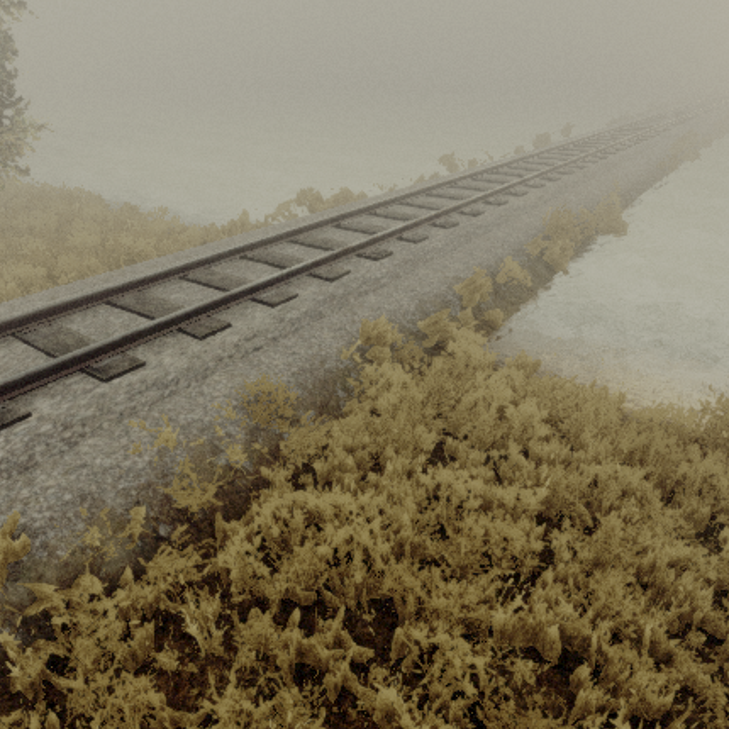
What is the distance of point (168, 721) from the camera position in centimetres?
306

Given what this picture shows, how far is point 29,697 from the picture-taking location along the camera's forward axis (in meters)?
3.22

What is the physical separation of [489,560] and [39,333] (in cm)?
597

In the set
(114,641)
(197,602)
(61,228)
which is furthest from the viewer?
(61,228)

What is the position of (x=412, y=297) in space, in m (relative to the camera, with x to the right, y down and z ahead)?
(0.72, -1.03, 8.96)

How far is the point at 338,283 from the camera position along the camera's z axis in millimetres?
8868

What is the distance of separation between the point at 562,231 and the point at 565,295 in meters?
1.76

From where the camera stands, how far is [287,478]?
5.35 metres

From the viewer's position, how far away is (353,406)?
20.7 feet

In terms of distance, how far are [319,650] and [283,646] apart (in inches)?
10.7

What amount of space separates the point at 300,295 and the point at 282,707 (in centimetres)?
609

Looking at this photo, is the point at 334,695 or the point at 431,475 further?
the point at 431,475

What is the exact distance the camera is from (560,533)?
4995mm

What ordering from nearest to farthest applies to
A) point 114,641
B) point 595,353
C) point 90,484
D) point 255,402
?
point 114,641, point 90,484, point 255,402, point 595,353

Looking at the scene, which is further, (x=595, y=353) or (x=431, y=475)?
(x=595, y=353)

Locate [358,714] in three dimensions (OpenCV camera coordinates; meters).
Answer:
(-0.04, 2.36, 3.44)

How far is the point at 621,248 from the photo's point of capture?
49.9 feet

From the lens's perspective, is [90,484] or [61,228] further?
[61,228]

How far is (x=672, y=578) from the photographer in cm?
435

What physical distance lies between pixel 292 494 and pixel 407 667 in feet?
5.57

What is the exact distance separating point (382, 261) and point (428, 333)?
228 cm

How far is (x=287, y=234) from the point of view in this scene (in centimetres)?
1076
